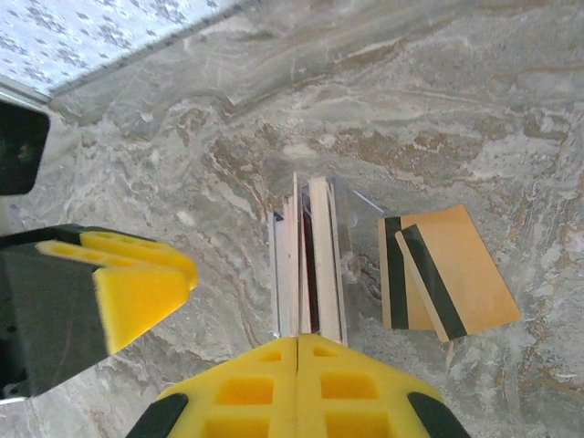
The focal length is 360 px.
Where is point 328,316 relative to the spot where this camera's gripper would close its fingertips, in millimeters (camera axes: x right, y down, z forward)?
(16, 11, 79)

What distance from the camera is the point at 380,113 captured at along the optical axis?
12.09 inches

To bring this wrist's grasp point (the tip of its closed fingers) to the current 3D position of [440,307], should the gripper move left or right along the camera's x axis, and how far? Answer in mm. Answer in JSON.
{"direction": "right", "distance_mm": 103}

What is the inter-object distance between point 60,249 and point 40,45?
0.570m

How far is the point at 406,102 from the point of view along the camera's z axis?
0.297 m

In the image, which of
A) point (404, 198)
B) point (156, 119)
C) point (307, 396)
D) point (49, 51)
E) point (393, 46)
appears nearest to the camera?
point (307, 396)

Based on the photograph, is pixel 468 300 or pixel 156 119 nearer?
pixel 468 300

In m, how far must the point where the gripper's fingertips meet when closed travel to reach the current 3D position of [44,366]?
0.110

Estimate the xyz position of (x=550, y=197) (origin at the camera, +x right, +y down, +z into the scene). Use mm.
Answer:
(169, -14, 232)

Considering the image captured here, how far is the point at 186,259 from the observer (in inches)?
7.19

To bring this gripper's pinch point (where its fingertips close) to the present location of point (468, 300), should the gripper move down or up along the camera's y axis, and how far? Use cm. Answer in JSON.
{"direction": "down", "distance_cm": 2.0}

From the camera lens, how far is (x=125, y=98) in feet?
1.735

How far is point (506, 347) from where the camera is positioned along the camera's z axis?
0.228 meters

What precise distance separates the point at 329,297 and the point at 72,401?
0.452 m

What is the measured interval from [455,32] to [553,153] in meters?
0.127

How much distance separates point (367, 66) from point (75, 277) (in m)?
0.291

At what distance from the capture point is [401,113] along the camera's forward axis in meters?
0.297

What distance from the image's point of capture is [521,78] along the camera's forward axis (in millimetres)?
255

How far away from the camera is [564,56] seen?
244mm

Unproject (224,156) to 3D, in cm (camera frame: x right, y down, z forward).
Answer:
(-7.6, -7.0, 39.5)

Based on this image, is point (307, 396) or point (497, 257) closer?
point (307, 396)

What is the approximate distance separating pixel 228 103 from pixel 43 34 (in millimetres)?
344

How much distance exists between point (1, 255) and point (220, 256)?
24.0 centimetres

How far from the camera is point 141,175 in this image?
1.536 feet

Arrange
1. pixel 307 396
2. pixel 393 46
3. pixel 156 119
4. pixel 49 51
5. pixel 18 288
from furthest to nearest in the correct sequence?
pixel 49 51
pixel 156 119
pixel 393 46
pixel 18 288
pixel 307 396

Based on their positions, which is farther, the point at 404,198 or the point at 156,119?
the point at 156,119

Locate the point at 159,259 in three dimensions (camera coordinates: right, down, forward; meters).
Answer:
(-0.067, 0.020, 0.179)
